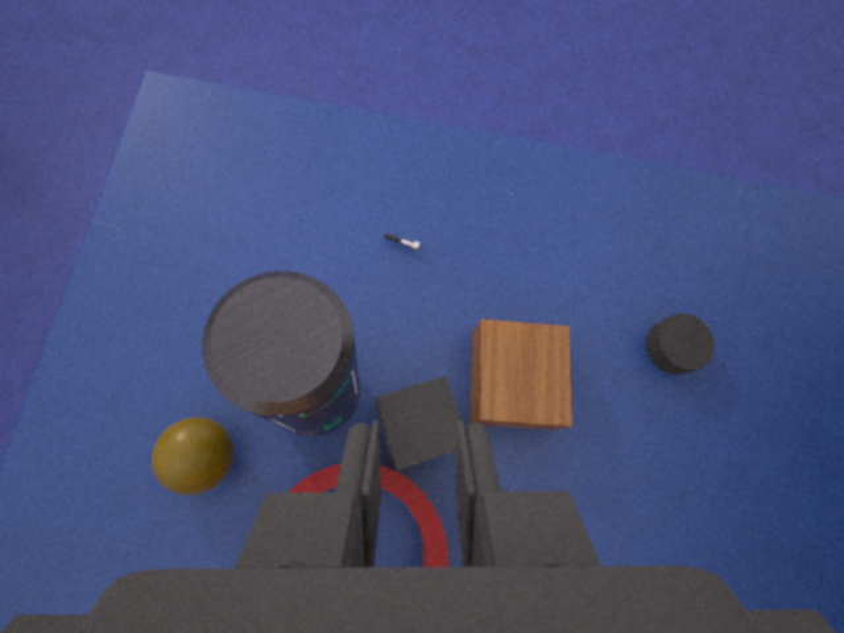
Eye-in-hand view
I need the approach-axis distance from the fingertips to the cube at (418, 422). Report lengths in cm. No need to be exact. 13
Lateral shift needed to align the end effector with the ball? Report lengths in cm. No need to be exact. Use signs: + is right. -11
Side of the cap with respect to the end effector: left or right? right
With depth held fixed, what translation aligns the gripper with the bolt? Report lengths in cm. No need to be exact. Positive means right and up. [-1, 1]
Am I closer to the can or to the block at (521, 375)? can
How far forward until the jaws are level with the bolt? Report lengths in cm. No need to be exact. 23
